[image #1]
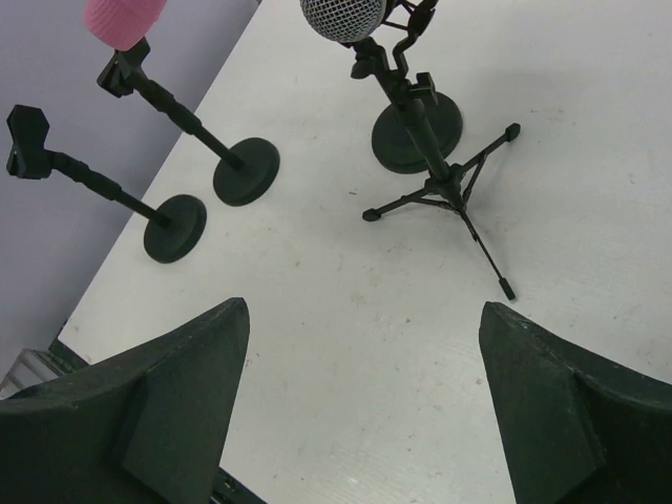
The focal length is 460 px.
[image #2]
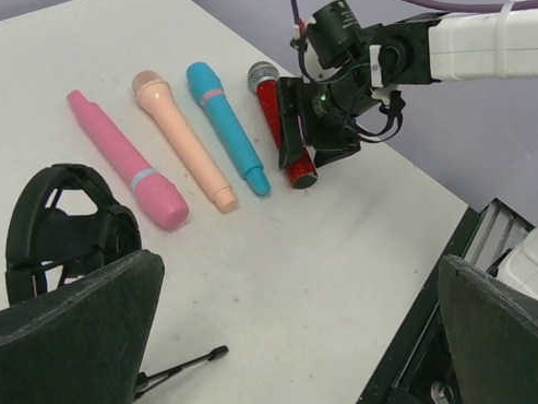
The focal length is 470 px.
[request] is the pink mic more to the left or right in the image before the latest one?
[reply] left
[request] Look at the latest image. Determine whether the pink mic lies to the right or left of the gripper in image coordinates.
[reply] left
